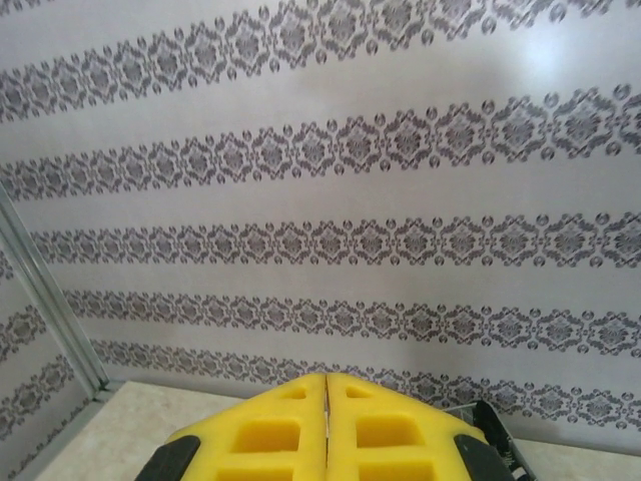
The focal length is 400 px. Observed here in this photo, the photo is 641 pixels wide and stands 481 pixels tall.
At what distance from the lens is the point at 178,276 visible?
2.275ft

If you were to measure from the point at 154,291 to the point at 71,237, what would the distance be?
7.32 inches

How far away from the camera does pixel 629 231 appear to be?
434mm

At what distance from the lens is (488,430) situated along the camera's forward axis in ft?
1.771

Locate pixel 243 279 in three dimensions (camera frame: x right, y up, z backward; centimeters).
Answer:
(-12.6, -5.6, -64.9)

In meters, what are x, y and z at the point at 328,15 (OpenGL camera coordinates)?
(0.008, 0.251, -0.429)

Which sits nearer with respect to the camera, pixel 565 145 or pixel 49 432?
pixel 565 145

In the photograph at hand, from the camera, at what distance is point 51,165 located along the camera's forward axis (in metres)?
0.661

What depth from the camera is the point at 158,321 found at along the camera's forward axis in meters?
0.771

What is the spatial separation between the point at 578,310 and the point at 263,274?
0.441 m

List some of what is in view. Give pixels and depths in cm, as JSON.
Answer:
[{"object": "patterned wall", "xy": [300, 200], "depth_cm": 54.8}]

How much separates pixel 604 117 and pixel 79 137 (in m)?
0.702

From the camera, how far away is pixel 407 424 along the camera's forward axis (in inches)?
2.74

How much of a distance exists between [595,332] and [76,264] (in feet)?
2.867

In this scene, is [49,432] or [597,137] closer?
[597,137]

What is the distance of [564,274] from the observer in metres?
0.480

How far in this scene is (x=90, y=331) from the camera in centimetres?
86.1

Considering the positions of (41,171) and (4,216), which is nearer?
(41,171)
